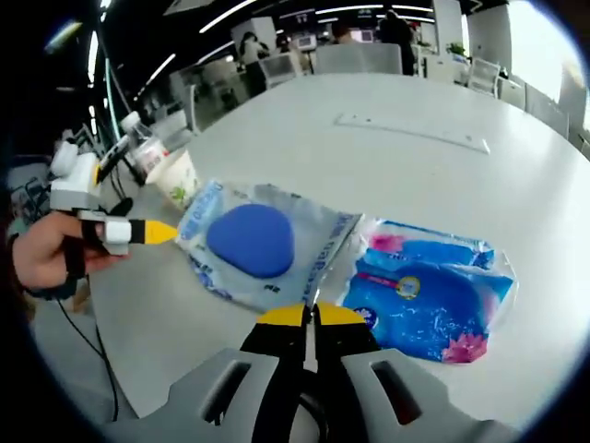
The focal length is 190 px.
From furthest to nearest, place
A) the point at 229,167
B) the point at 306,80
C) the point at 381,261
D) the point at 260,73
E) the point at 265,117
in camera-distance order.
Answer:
the point at 260,73, the point at 306,80, the point at 265,117, the point at 229,167, the point at 381,261

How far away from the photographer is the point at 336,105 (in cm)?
40.5

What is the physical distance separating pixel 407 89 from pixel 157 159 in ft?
2.11

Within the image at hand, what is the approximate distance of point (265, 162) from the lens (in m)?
0.29

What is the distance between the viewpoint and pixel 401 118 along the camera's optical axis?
0.31 metres

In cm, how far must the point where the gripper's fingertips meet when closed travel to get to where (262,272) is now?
6.0

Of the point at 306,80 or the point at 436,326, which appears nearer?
the point at 436,326

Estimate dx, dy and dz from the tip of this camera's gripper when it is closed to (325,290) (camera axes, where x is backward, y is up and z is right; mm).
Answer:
(-13, -1, 5)

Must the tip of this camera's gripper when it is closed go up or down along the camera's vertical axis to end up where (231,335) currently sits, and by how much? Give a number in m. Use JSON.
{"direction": "down", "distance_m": 0.046}

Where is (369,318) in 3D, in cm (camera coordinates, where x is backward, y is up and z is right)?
(-11.9, -7.2, 4.6)

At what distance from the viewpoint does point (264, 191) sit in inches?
8.98

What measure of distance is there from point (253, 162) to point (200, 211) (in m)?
0.12

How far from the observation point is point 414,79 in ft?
1.73

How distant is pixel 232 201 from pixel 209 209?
0.111 ft

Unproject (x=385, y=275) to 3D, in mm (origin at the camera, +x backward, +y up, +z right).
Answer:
(-125, -42, 58)

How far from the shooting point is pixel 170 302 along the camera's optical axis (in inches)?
6.55

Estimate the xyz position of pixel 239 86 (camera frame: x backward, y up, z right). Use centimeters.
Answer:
(-314.8, 260.3, -129.6)

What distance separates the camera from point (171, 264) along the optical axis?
202 millimetres

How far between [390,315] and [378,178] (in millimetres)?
154

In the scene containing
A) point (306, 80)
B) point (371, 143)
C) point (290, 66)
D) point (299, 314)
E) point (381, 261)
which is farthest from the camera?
point (290, 66)

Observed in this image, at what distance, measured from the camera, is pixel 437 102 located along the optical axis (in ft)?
1.15

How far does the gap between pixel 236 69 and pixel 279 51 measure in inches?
68.53

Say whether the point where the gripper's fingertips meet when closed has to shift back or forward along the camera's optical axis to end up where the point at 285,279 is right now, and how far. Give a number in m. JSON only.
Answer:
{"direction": "forward", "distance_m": 0.029}

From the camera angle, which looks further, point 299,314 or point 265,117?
point 265,117

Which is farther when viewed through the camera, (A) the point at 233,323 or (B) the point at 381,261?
(A) the point at 233,323

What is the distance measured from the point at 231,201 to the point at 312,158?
0.419 feet

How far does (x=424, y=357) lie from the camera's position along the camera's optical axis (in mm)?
91
